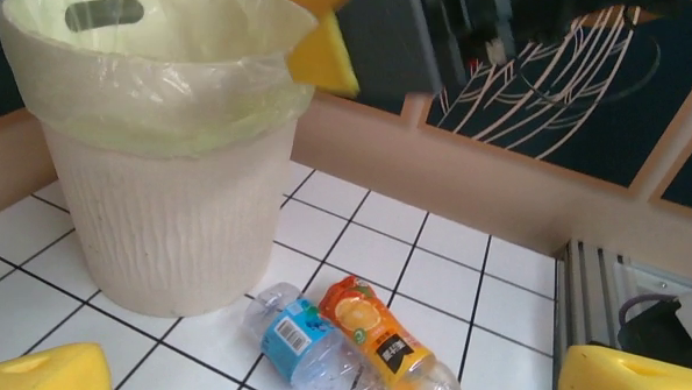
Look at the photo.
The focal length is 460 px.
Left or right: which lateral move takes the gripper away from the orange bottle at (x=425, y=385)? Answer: left
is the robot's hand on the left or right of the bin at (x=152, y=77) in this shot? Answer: right
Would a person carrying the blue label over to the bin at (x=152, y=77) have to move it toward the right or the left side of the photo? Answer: left
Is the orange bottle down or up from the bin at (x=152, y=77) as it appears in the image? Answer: down
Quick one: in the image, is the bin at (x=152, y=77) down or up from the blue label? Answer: up
